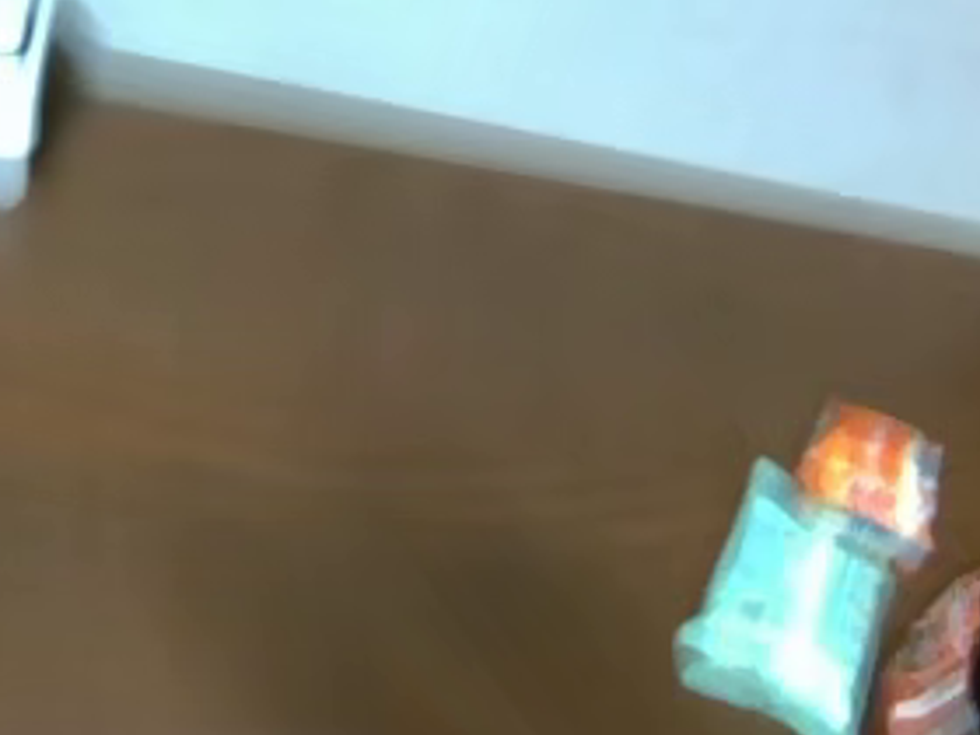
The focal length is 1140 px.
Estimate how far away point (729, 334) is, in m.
0.717
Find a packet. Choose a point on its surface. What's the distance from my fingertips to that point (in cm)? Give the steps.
Where the fingertips would meet: at (379, 678), depth ≈ 9.5 cm
Packet: at (778, 638), depth ≈ 53.8 cm
Ahead = object depth - fingertip depth = 53.8 - 9.5 = 44.3 cm
Right of the fingertips ≈ 18.9 cm
Down from the fingertips ≈ 14.5 cm
Total distance = √(ahead² + right² + down²) = √(44.3² + 18.9² + 14.5²) = 50.3 cm
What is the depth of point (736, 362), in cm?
70.0
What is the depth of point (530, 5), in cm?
76.8
